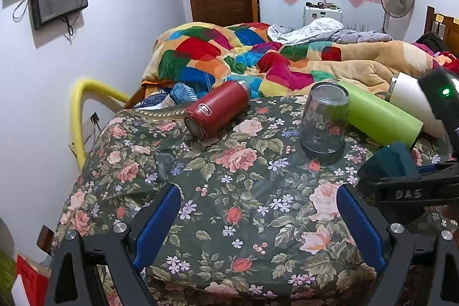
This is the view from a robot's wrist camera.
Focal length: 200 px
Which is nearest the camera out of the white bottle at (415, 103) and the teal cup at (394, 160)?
The teal cup

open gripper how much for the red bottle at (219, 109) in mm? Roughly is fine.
58 millimeters

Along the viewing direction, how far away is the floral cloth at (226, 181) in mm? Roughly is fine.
258 millimeters

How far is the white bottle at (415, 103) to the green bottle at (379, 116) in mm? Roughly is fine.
93 millimeters

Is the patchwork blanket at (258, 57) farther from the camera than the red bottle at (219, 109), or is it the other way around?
The patchwork blanket

